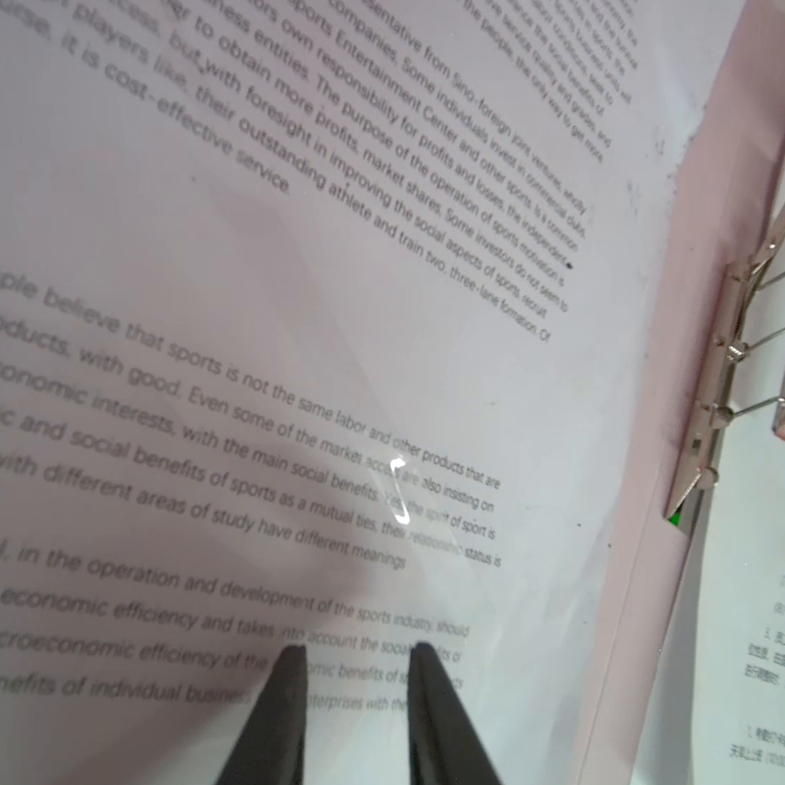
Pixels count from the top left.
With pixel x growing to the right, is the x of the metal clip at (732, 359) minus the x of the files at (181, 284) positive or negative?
positive
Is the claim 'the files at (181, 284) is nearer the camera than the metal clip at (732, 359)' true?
yes
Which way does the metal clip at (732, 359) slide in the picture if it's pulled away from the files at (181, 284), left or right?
right
